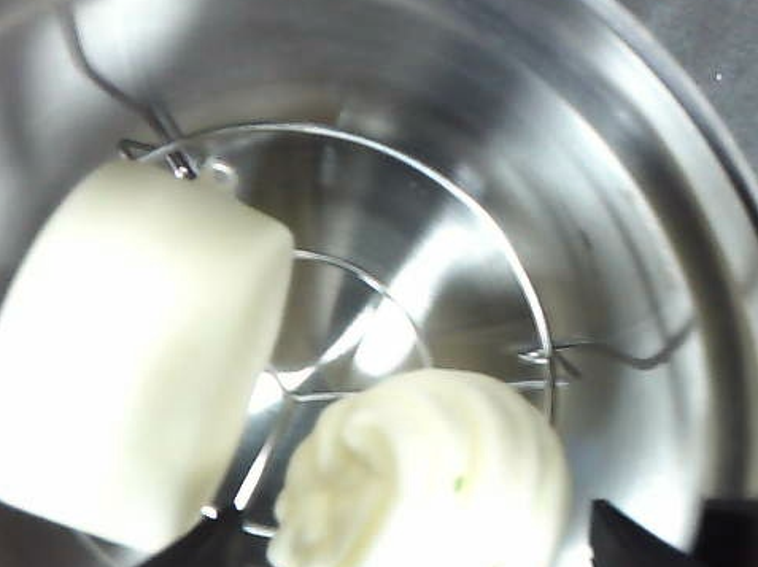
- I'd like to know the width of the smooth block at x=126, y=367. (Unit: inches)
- 1.5 in.
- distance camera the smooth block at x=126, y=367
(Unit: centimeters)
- 10.2 cm.
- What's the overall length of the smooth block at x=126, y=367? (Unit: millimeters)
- 56 mm.
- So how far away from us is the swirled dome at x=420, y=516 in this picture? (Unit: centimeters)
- 11.5 cm.
